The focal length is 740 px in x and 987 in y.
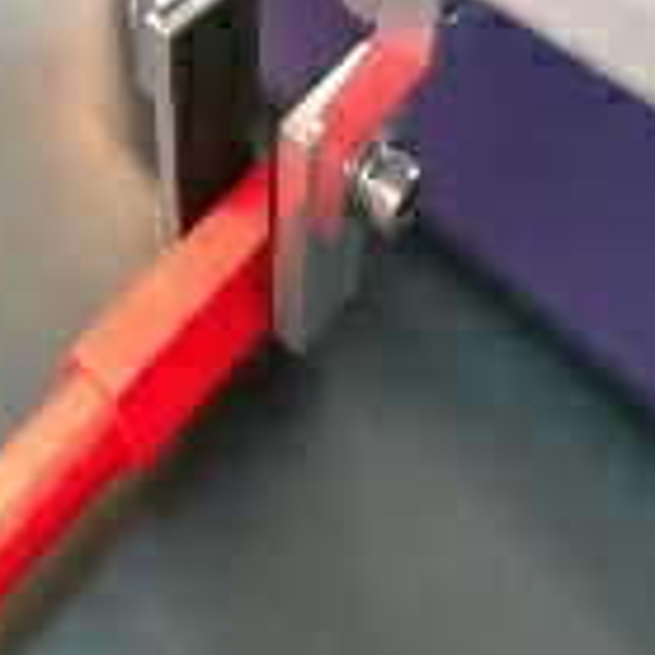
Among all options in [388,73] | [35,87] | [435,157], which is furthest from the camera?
[35,87]

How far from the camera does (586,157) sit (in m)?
0.15

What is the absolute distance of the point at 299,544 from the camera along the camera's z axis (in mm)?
139

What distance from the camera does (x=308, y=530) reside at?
0.464ft

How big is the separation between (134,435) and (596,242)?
93 mm

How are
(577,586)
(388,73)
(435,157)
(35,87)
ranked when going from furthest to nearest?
(35,87)
(435,157)
(577,586)
(388,73)

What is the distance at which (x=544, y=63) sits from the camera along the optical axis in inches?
5.65

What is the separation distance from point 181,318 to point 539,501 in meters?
0.07

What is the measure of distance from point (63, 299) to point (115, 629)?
0.204 feet

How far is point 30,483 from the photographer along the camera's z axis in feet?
0.40

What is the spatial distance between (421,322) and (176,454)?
0.06 meters

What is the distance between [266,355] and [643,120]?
0.08 meters

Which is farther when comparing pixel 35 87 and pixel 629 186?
pixel 35 87

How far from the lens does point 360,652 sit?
131 millimetres

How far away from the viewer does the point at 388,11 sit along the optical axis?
11.7 centimetres

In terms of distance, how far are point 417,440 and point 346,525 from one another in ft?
0.07

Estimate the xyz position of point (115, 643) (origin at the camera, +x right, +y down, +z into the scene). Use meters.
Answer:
(-0.038, 0.043, 0.125)

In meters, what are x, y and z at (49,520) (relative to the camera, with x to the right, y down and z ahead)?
(-0.049, 0.026, 0.123)

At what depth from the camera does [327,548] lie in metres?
0.14

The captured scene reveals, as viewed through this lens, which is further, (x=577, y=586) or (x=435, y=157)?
(x=435, y=157)

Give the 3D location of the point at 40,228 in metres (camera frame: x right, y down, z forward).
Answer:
(-0.070, -0.018, 0.172)

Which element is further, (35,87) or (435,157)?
(35,87)

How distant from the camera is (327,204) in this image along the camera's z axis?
12.6 centimetres
